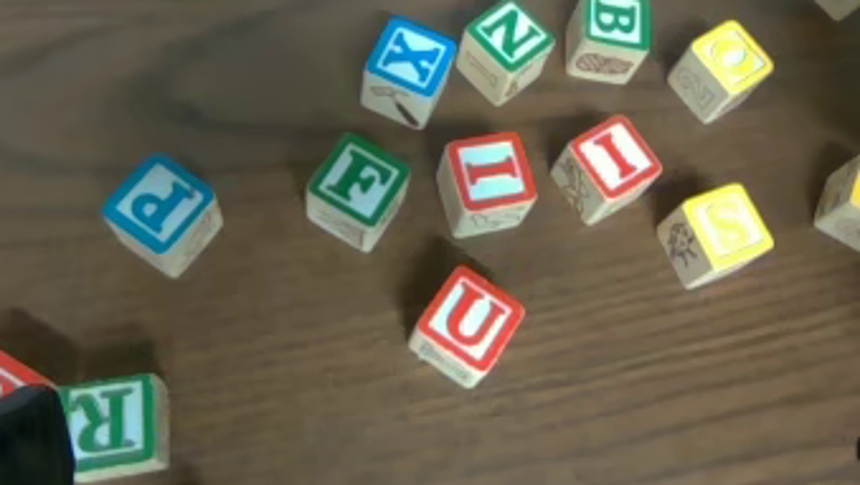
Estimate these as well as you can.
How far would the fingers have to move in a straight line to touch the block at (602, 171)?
About 24.5 centimetres.

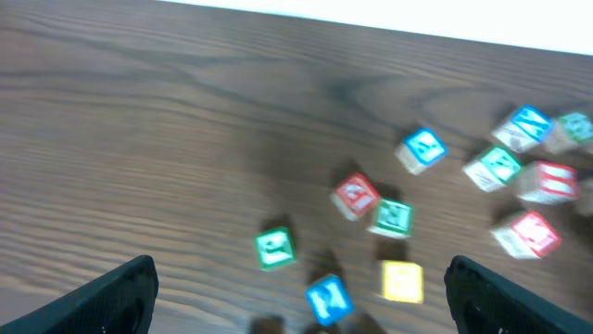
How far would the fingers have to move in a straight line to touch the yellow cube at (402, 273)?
About 18.9 centimetres.

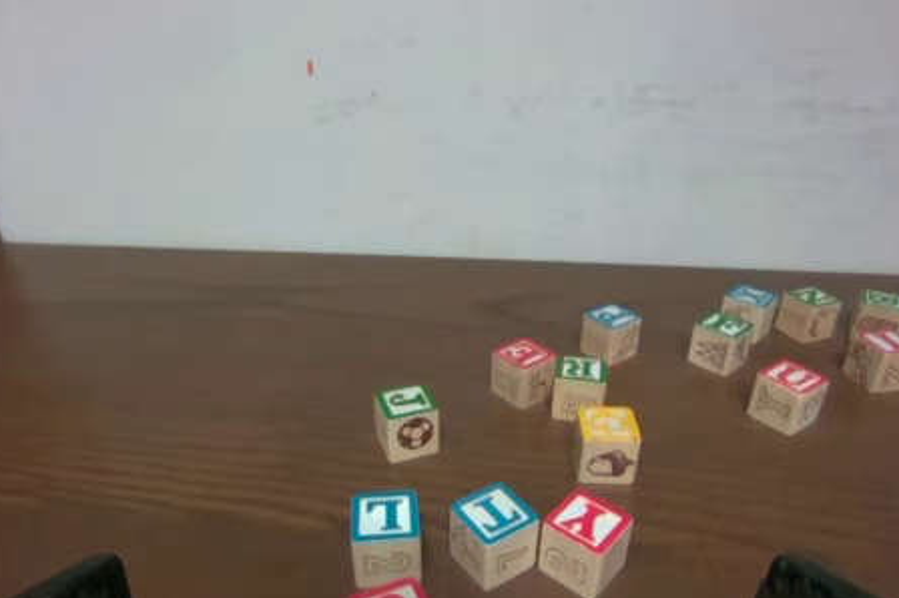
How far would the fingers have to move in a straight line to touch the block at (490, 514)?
About 20.3 centimetres.

